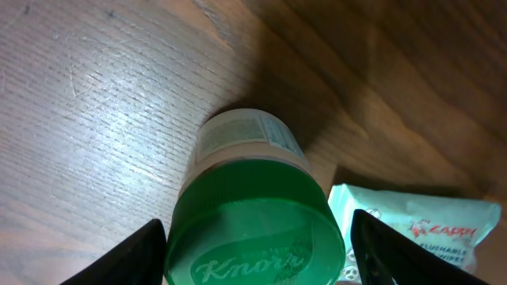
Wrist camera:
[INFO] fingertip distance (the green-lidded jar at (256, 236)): 0.011 m
